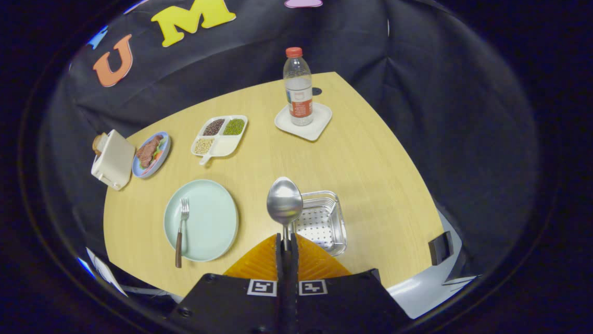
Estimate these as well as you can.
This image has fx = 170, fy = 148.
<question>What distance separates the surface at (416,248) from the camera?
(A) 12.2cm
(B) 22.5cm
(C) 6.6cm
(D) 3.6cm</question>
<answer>(B) 22.5cm</answer>
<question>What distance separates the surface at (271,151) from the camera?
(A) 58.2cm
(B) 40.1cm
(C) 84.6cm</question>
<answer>(B) 40.1cm</answer>
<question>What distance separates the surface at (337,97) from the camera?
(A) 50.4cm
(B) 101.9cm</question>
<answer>(A) 50.4cm</answer>
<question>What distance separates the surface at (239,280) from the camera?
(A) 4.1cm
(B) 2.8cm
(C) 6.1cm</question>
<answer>(C) 6.1cm</answer>
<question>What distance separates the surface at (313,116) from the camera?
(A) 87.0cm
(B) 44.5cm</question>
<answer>(B) 44.5cm</answer>
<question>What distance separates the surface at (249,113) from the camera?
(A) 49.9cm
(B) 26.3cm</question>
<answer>(A) 49.9cm</answer>
